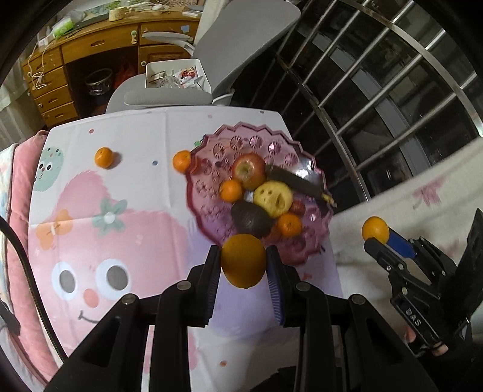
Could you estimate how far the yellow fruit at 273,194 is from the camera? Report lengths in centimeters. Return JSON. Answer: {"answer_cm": 31.0}
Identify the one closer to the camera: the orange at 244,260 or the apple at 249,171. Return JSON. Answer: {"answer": "orange"}
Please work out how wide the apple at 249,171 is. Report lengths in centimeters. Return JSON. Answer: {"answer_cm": 6.3}
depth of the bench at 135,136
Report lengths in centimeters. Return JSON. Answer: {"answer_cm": 33.3}
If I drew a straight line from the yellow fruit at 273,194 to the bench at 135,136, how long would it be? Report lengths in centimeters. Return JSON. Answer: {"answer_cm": 30.9}
